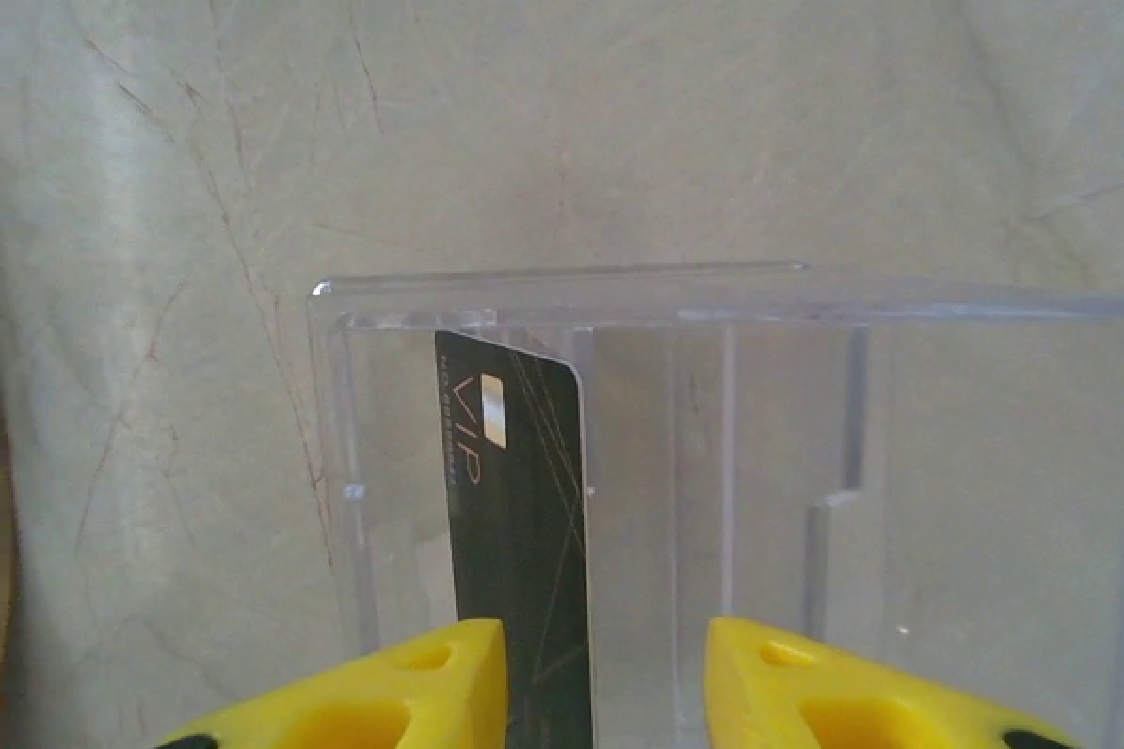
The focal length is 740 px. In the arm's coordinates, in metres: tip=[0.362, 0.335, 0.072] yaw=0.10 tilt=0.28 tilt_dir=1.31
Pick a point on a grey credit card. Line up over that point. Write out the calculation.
Grey credit card: pixel (509, 401)
Spot straight below the gripper: (597, 619)
Offset right in the picture ≈ -0.011 m
Offset up in the picture ≈ 0.028 m
Picture right, in the arm's axes = (cos(yaw), sin(yaw)) = (cos(0.10), sin(0.10)) = (0.995, 0.100)
Picture up, in the arm's axes = (-sin(yaw), cos(yaw)) = (-0.100, 0.995)
Move = offset right × picture right + offset up × picture up = -0.011 × (0.995, 0.100) + 0.028 × (-0.100, 0.995) = (-0.014, 0.027) m
Target = tip + move = (0.362, 0.335) + (-0.014, 0.027) = (0.348, 0.362) m
Distance to move = √((-0.014)² + 0.027²) = 0.030 m
Lined up before the move (within 0.02 m)? 0.030 ≥ 0.02, so no
